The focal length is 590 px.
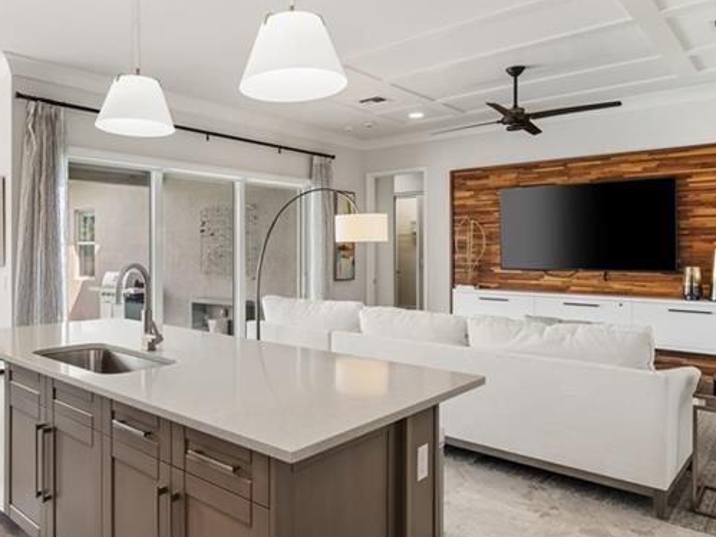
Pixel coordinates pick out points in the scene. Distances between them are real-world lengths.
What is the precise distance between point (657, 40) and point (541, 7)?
124 cm

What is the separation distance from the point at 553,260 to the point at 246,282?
11.0 feet

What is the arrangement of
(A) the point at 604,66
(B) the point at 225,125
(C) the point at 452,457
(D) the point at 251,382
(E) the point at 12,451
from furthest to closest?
(B) the point at 225,125 > (A) the point at 604,66 > (C) the point at 452,457 > (E) the point at 12,451 > (D) the point at 251,382

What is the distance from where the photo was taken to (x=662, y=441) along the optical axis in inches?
131

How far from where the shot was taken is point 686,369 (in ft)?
11.5

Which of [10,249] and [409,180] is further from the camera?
[409,180]

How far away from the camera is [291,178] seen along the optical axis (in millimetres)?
7191

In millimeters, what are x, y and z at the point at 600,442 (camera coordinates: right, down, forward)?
(1222, 910, 3503)

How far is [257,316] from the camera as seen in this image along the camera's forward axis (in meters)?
4.42

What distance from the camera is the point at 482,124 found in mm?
7260

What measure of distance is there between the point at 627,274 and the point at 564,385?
3.61 metres

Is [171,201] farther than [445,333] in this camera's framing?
Yes

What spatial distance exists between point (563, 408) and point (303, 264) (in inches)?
175

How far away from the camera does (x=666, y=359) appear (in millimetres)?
6409

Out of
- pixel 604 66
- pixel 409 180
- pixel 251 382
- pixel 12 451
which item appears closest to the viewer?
pixel 251 382

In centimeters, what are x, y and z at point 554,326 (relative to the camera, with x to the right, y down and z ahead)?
(107, 32, 371)

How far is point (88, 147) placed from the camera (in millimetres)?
4818

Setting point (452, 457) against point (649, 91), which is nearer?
point (452, 457)

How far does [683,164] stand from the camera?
6.40 m

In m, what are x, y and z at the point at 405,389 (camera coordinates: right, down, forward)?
(0.14, 0.41, 2.12)

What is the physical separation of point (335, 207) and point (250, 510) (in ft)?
21.0

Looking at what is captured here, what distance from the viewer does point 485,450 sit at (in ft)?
12.8

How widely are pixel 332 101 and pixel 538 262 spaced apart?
9.63 feet
